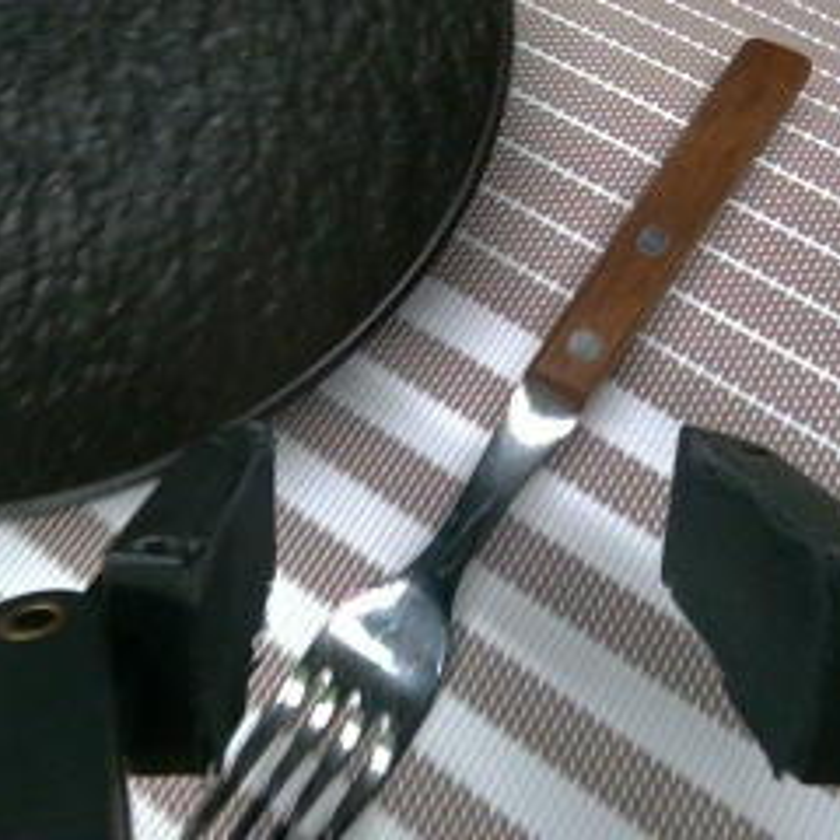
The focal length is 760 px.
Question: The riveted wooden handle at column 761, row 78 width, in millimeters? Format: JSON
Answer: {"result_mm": 14}

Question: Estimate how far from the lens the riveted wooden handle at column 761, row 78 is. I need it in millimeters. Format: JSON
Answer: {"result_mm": 163}

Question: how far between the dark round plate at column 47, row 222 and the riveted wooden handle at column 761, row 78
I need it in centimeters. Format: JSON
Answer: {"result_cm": 15.7}

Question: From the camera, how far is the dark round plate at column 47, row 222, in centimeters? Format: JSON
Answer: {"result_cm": 16.3}

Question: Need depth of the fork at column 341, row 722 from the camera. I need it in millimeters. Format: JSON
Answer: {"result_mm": 138}

